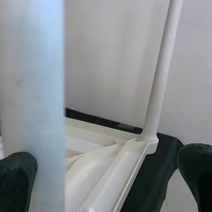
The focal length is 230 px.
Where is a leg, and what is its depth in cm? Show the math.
Position in the image: (27, 107)
Endpoints: (0, 129), (65, 127)
Size in the image = √((65 − 0)² + (129 − 127)²) = 65 px
Actual size ≈ 2.9 cm
Distance = focal length × actual size / size in the image = 230 × 2.9 / 65 = 10.3 cm
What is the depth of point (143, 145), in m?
0.612
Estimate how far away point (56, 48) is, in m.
0.093
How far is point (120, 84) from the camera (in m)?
0.780
